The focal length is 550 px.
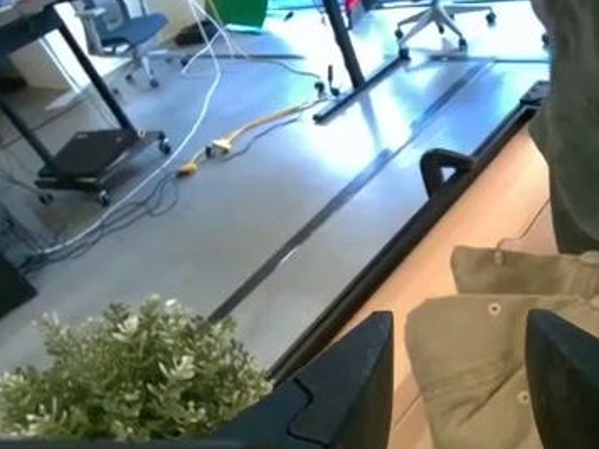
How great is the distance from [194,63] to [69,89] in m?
1.001

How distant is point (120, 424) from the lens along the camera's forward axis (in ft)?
1.043

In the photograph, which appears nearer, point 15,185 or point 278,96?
point 15,185

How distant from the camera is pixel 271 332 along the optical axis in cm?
191.3

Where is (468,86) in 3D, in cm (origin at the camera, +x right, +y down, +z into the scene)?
(93.0, -76.3, 291.5)

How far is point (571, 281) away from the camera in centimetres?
34.1

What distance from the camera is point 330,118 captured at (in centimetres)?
319.2

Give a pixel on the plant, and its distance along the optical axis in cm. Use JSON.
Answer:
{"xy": [132, 365], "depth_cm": 34.9}

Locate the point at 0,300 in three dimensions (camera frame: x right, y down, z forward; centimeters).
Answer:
(-130.4, 34.1, 266.9)

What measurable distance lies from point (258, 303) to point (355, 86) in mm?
1821

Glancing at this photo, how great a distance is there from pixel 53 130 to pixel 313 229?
269.5 cm

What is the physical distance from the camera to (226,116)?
3.739m

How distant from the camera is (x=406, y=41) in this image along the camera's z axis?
3.572 metres

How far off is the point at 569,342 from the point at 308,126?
125.19 inches

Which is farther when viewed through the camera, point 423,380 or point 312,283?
point 312,283

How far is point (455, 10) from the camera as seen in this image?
3.594 meters

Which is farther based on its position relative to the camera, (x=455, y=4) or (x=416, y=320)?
(x=455, y=4)

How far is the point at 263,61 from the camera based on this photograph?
4.444 meters
